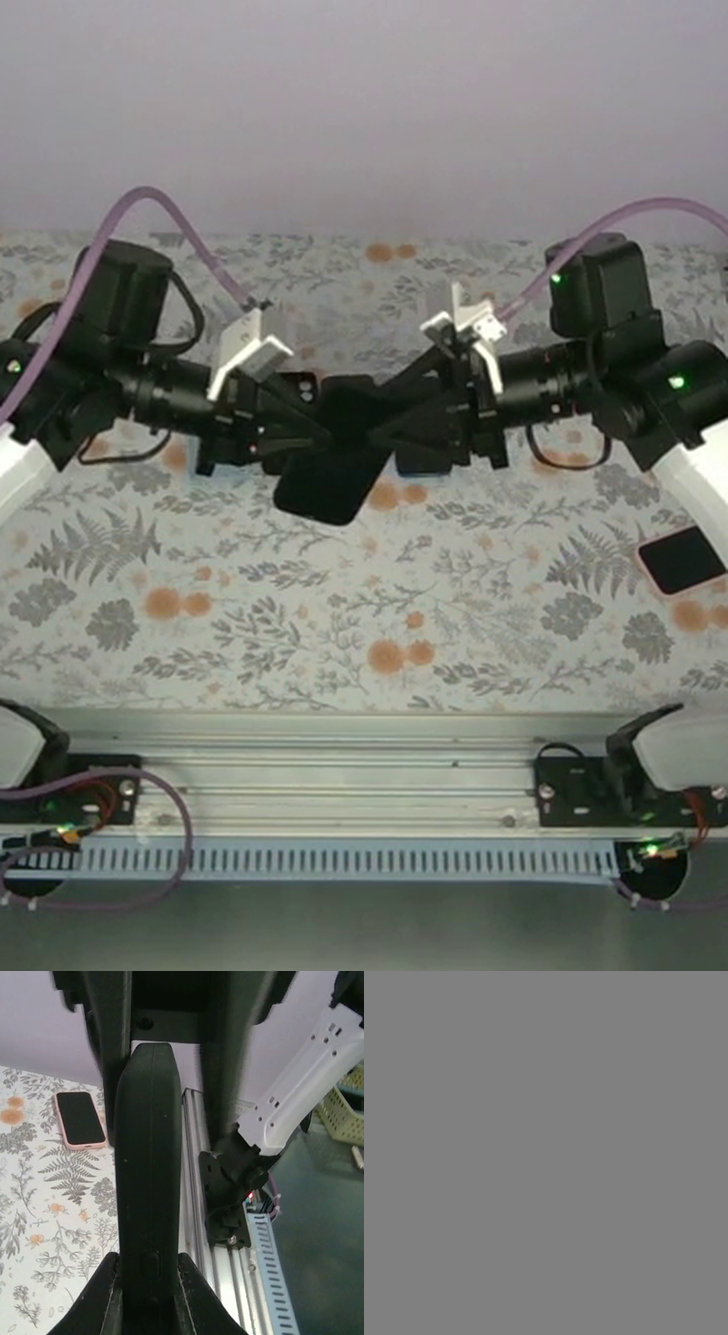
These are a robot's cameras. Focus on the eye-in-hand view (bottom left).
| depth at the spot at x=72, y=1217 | 0.47 meters |
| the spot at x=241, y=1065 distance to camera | 0.10 meters |
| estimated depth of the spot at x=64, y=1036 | 0.68 meters |
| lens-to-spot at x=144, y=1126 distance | 0.07 meters |
